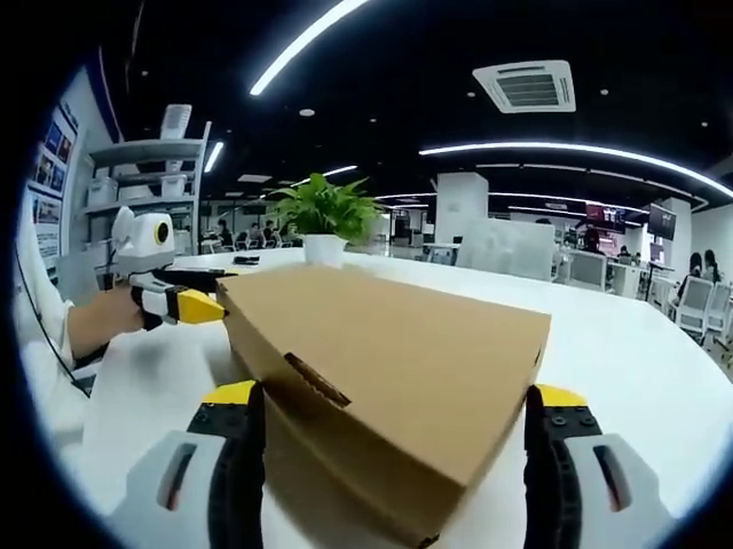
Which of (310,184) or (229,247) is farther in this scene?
(229,247)

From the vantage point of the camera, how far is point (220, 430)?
5.7 cm

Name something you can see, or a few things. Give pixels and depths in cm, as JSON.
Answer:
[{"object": "plant", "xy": [324, 219], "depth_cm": 72.8}]

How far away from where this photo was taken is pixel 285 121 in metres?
2.90

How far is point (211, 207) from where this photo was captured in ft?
15.96

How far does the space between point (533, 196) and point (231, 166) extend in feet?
23.11

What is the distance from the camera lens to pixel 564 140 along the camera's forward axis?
2.42 m

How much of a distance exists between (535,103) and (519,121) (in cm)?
78.9

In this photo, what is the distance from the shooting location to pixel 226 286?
19.4 centimetres

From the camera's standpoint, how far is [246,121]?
2.67 metres

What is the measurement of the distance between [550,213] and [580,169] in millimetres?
1503

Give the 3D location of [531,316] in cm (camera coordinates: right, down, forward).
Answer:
(10.7, 2.8, 15.1)

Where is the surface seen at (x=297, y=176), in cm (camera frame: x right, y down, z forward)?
(-216.8, -250.4, 528.3)

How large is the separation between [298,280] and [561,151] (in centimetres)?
476.6

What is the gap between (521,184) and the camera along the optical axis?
15.550 feet

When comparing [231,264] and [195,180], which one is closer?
[231,264]

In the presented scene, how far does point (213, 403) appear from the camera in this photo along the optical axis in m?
0.07

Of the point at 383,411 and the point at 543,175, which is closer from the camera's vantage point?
the point at 383,411
